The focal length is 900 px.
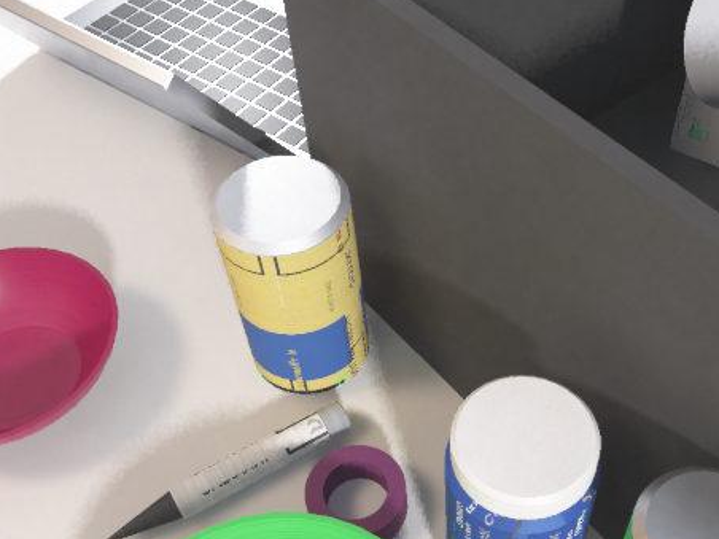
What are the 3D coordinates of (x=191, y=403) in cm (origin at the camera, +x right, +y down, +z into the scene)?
(-9.2, 7.4, 50.3)

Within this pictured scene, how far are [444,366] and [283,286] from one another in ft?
0.36

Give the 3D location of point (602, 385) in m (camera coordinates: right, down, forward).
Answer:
(0.098, 0.047, 0.356)

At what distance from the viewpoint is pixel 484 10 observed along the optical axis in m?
0.49

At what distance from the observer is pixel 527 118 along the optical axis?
30.9cm

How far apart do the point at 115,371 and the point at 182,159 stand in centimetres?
17.7

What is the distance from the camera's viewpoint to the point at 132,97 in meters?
0.69

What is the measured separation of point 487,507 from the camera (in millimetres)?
318

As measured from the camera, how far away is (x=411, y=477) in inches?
18.10

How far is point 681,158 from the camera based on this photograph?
0.60m

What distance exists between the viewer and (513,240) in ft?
1.18

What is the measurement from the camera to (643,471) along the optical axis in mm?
362
